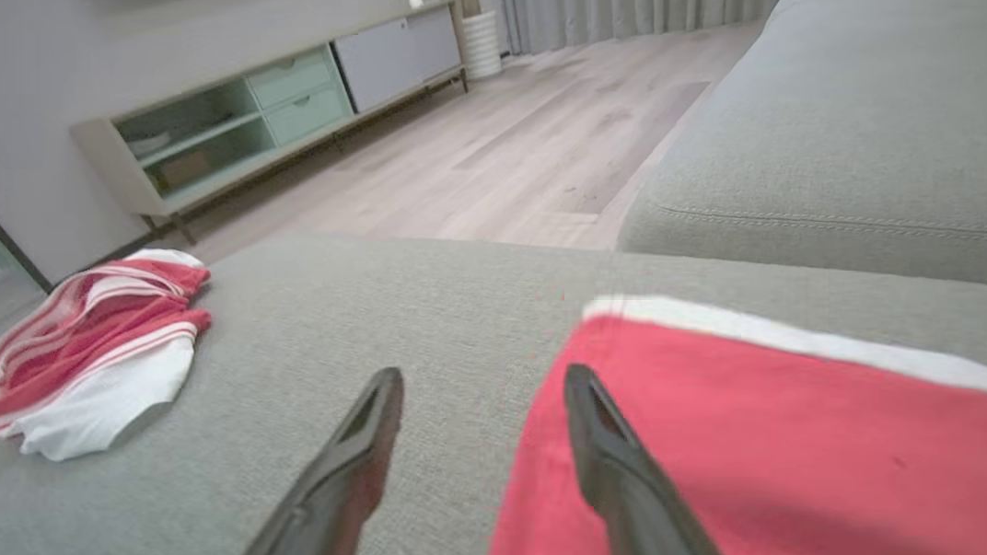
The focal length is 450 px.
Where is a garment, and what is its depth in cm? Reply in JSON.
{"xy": [89, 364], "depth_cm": 32.7}
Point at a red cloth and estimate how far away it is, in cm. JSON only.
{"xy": [870, 479], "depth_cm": 14.6}
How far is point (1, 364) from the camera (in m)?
0.316
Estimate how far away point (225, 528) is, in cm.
20.5
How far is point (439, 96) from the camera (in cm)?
293.2
